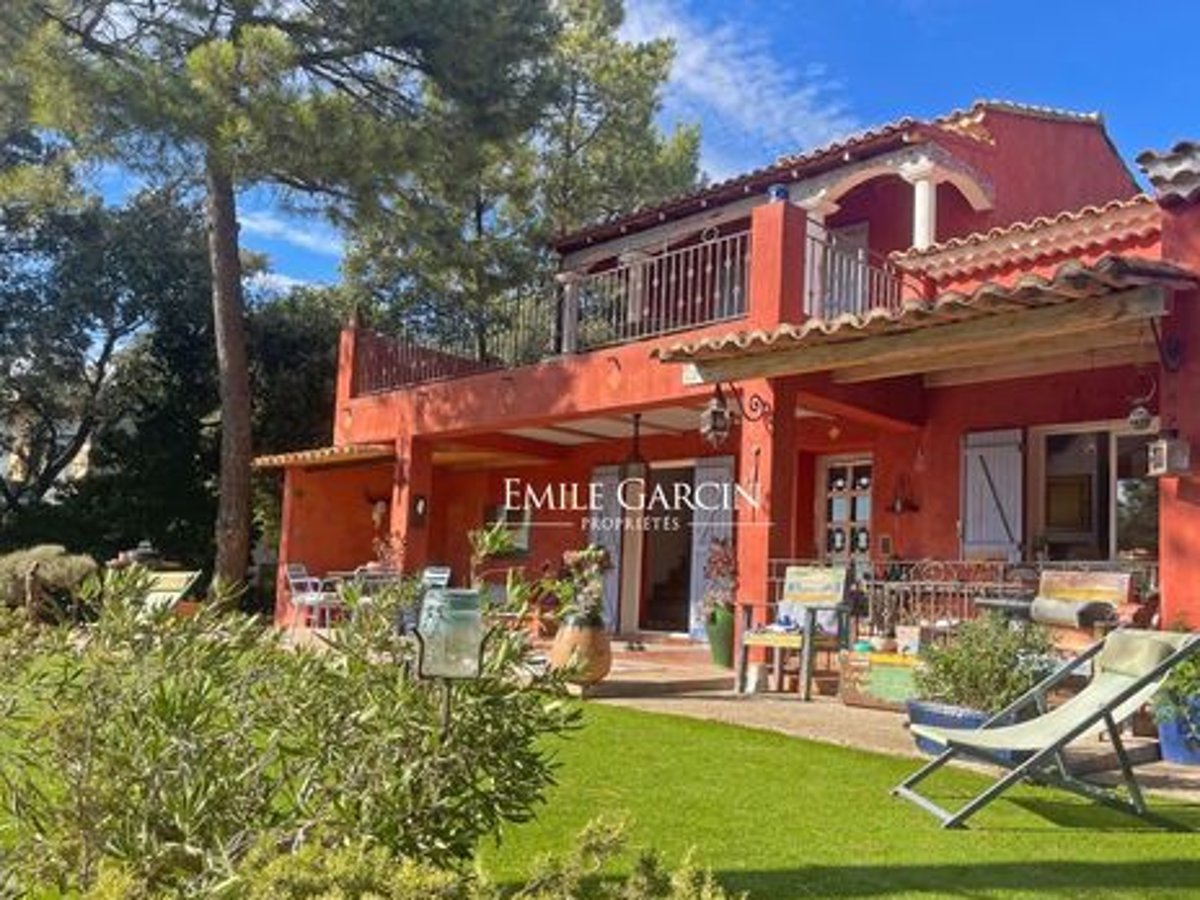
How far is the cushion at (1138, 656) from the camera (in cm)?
477.3
